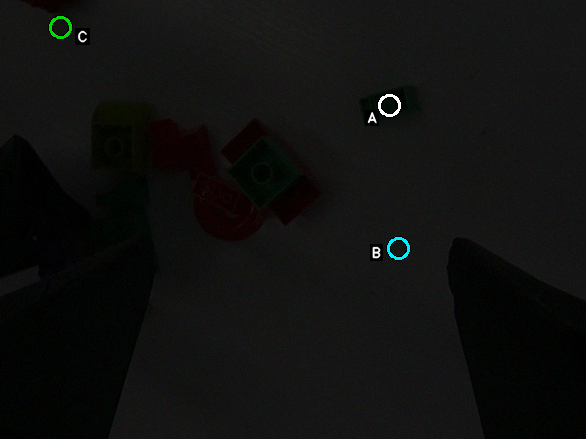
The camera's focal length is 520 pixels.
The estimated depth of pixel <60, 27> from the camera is 364 mm.
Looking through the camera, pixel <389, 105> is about 306 mm away.
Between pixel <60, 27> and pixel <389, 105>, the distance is 240 mm.
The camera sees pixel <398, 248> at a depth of 332 mm.
